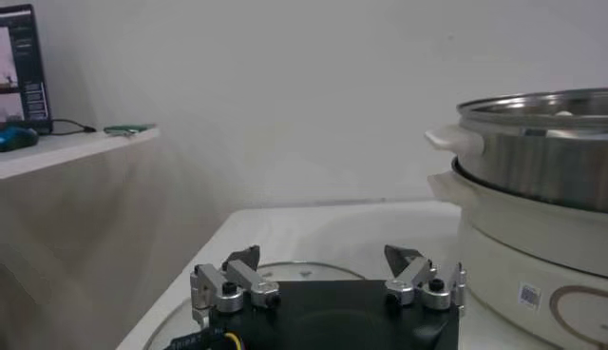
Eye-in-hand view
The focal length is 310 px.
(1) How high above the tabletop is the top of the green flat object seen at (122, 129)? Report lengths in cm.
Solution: 22.6
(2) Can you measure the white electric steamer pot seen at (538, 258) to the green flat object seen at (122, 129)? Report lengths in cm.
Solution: 58.8
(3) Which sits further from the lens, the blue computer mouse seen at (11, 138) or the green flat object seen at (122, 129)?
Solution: green flat object
